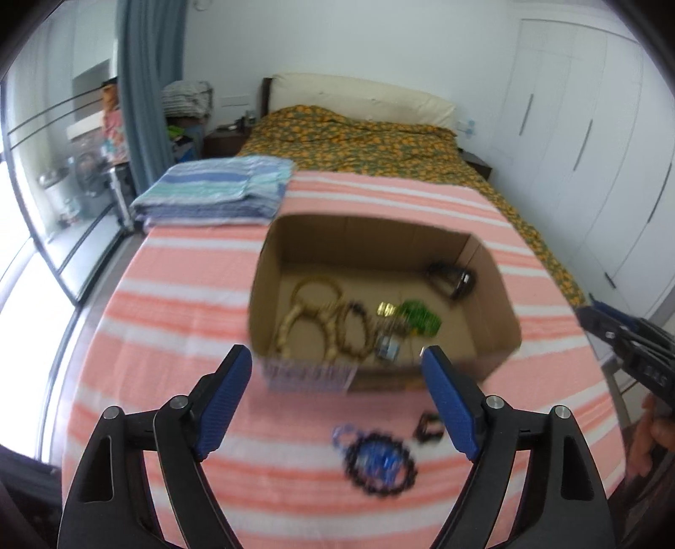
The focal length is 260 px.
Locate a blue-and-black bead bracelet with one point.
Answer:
(377, 460)

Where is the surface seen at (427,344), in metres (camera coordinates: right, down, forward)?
(0.120, 0.084, 0.318)

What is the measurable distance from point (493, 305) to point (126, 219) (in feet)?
6.703

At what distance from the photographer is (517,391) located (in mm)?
274

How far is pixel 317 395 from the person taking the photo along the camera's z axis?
0.263 m

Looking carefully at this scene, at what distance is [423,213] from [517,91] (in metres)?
2.641

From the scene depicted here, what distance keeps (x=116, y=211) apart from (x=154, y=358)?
1795mm

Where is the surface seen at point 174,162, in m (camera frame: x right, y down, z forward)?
(-1.178, -0.860, 1.500)

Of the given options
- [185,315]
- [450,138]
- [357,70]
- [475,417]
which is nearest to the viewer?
[475,417]

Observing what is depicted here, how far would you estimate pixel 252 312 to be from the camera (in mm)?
234

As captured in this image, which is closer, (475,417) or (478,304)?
(475,417)

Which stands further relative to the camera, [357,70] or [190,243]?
[357,70]

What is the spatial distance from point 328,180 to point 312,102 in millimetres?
1686

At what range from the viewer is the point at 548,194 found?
1592 mm

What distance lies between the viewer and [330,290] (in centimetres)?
36.2

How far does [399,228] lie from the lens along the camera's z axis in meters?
0.348

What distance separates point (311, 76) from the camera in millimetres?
1679

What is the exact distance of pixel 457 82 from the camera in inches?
69.32
